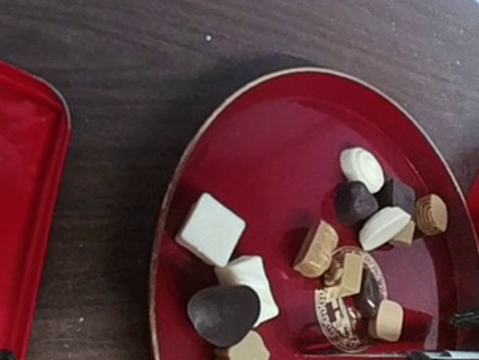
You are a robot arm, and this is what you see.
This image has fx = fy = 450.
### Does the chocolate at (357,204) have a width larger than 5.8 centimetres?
no

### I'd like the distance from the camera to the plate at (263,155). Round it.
27 centimetres

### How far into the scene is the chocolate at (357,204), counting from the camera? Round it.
27 centimetres

